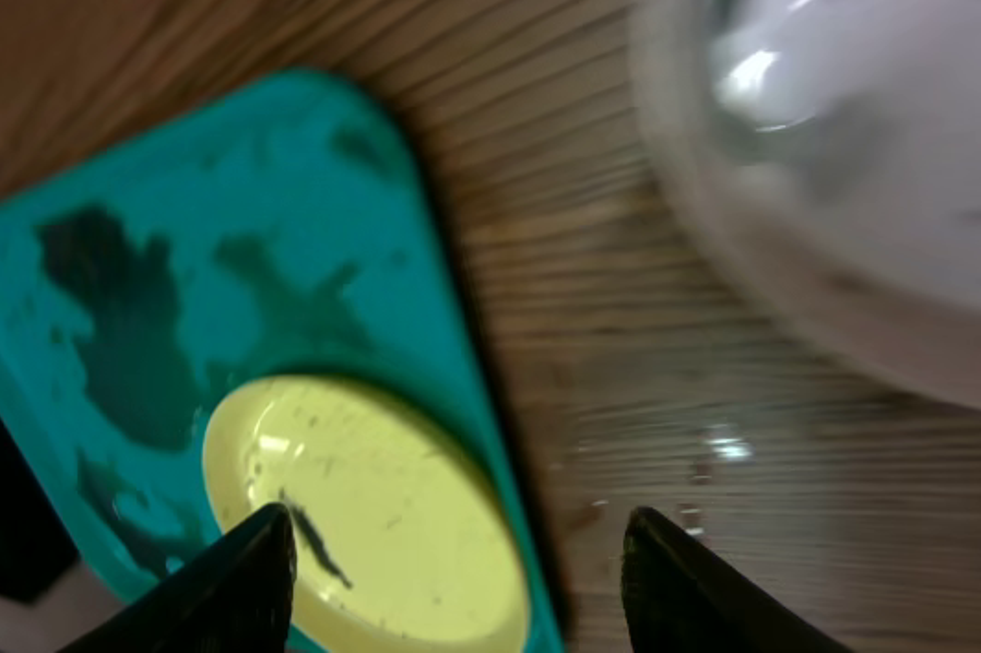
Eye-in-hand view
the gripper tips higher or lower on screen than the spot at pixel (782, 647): higher
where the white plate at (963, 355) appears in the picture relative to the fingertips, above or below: above
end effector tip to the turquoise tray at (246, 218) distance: 21 cm
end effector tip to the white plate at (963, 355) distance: 15 cm
